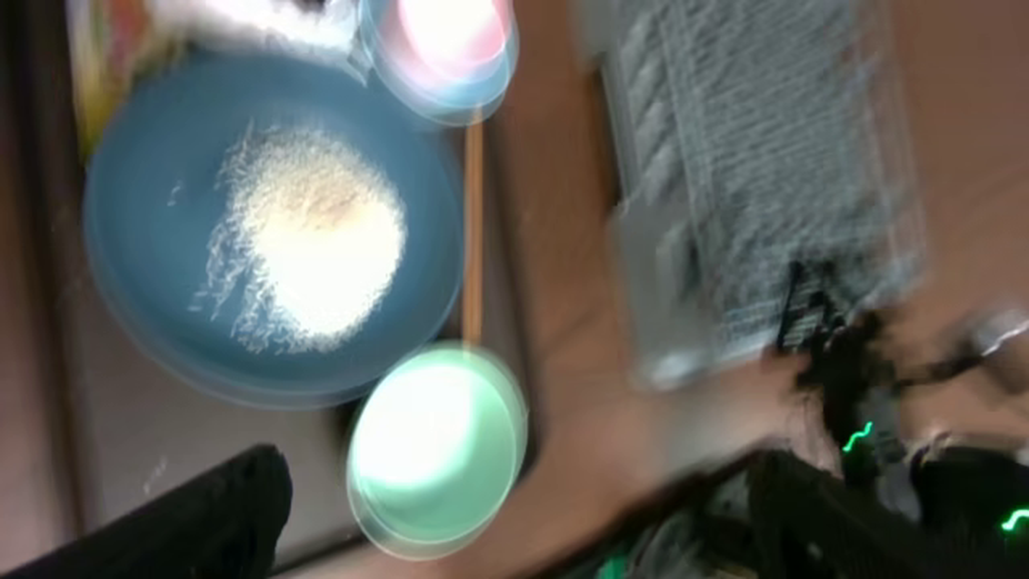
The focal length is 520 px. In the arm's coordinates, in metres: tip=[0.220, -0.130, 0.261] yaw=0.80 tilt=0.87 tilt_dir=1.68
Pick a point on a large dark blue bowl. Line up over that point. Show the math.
Large dark blue bowl: at (155, 195)
Going straight down, the gripper lands at: (245, 408)
Offset right in the image ≈ -0.057 m
Offset up in the image ≈ 0.118 m
Image right, in the arm's axes = (cos(yaw), sin(yaw)) = (cos(0.80), sin(0.80)) = (0.697, 0.717)
Image up, in the arm's axes = (-sin(yaw), cos(yaw)) = (-0.717, 0.697)
Move = offset right × image right + offset up × image up = -0.057 × (0.697, 0.717) + 0.118 × (-0.717, 0.697) = (-0.124, 0.041) m
Target = tip + move = (0.220, -0.130) + (-0.124, 0.041) = (0.096, -0.089) m
Length of the move = √((-0.124)² + 0.041²) = 0.131 m
Lined up before the move (within 0.02 m)? 0.131 ≥ 0.02, so no
